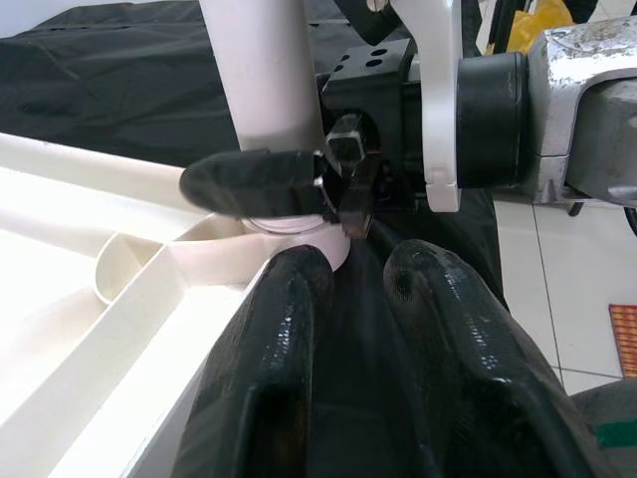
**Question:** Determine whether the surface at (x=461, y=147) or the surface at (x=7, y=302) is closer to the camera.
(A) the surface at (x=461, y=147)
(B) the surface at (x=7, y=302)
**Answer:** A

**Question:** Work out how far the surface at (x=428, y=97) is from the camera's viewpoint.
(A) 12.5 centimetres
(B) 6.3 centimetres
(C) 3.2 centimetres
(D) 1.6 centimetres
**Answer:** A

**Question:** How long would a straight line from the surface at (x=369, y=199) to the surface at (x=428, y=97) be?
(A) 3.8 centimetres
(B) 1.8 centimetres
(C) 2.6 centimetres
(D) 1.3 centimetres
**Answer:** A

**Question:** Depth reading at the surface at (x=269, y=181)?
(A) 14.0 centimetres
(B) 26.0 centimetres
**Answer:** A

**Question:** How much distance lies between the surface at (x=312, y=159) and the surface at (x=527, y=188), point to point?
(A) 3.9 centimetres
(B) 7.4 centimetres
**Answer:** B

